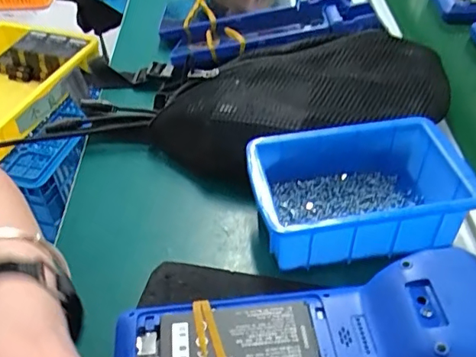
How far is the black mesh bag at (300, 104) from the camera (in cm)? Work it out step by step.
Edges: (156, 146), (437, 54)
True size ≈ 26.0 cm
Size in pixels = √((437 - 156)² + (146 - 54)²) = 296 px
Focal length ≈ 510 px
Distance = focal length · true size / size in pixels = 510 · 26.0 / 296 = 44.8 cm
